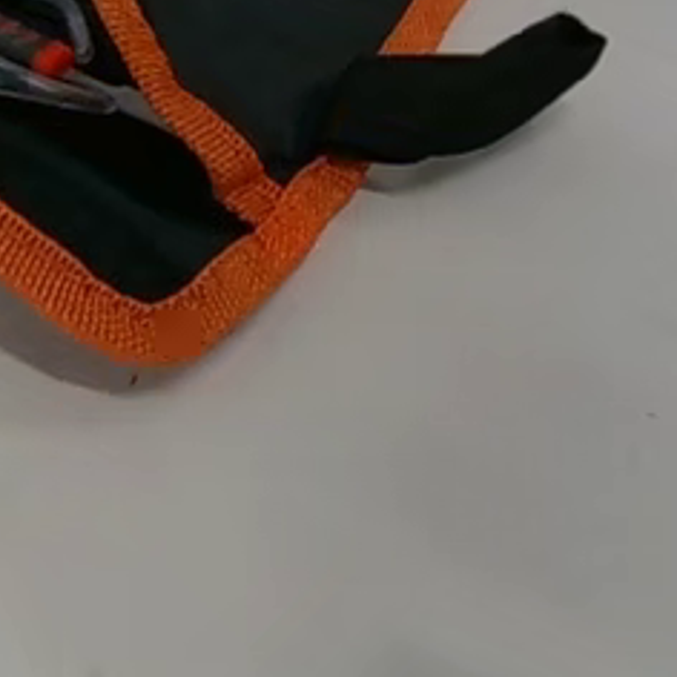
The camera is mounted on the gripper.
Q1. What is the depth value of the black strap at <403, 110>?
A1. about 18.6 cm

Q2. Looking at the black strap at <403, 110>, how wide is it?
A2. about 1.6 cm

